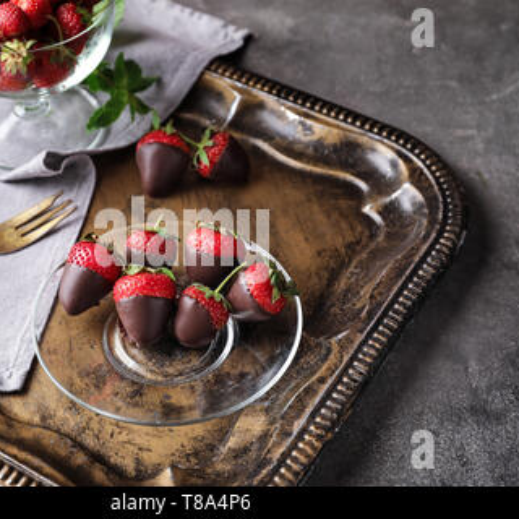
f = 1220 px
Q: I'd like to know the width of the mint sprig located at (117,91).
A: 0.04 m
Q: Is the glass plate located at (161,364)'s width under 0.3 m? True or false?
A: true
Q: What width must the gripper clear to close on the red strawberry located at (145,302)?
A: 0.03 m
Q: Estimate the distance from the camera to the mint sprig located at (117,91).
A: 0.75 m
